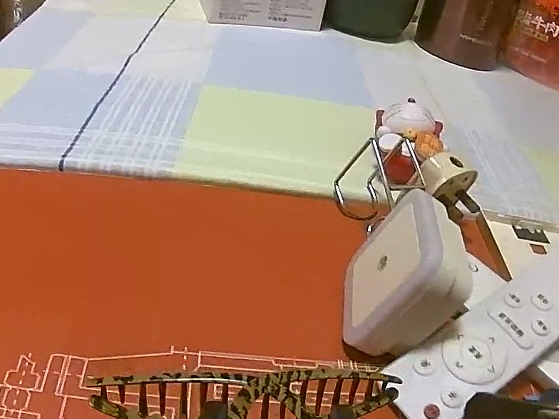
Question: Trimming the image from the bottom edge upward, which of the white adapter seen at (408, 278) or the white remote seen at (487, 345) stays visible longer?
Answer: the white adapter

Question: Sliding the white remote straight sideways out of the frame, which way is the shorter trip, right or left?
Answer: right

Question: After a quarter turn clockwise of the image, which of the white remote or the white adapter lies closer to the right edge?
Answer: the white adapter

